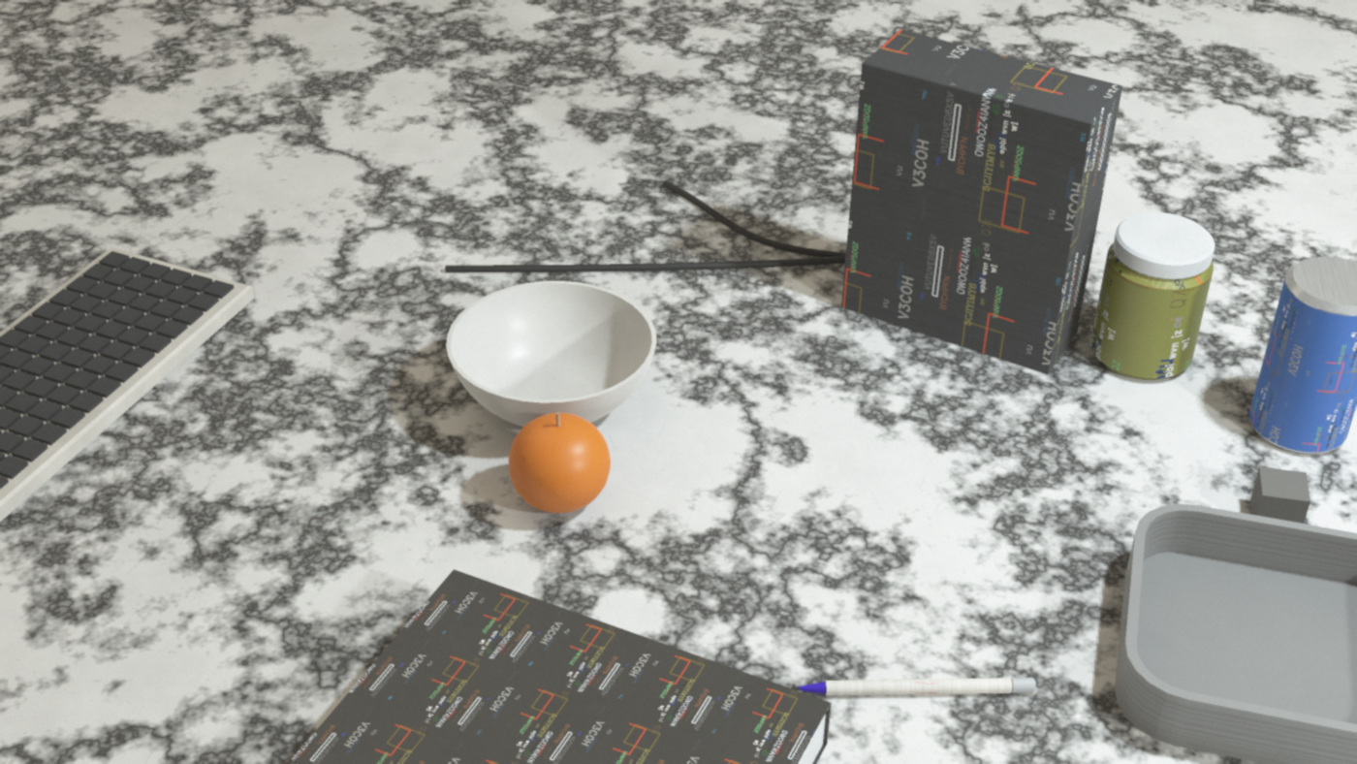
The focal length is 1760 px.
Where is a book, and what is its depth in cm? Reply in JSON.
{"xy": [555, 694], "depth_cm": 96.5}
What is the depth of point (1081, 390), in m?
1.25
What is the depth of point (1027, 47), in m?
1.69
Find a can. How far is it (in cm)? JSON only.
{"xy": [1310, 360], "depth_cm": 115.0}
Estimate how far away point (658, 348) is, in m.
1.28
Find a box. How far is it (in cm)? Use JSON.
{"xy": [976, 196], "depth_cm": 121.7}
